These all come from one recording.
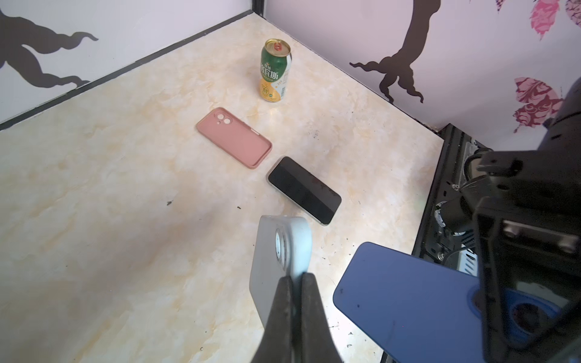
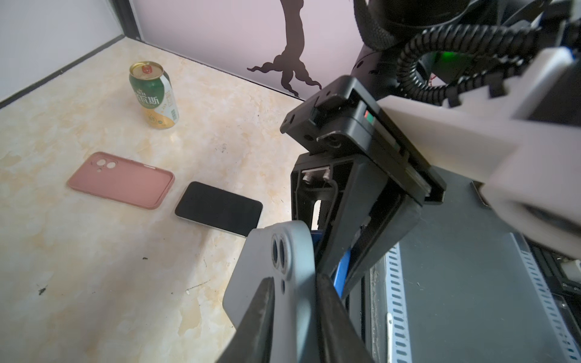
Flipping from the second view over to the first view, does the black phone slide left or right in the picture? right
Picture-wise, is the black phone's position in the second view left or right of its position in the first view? left
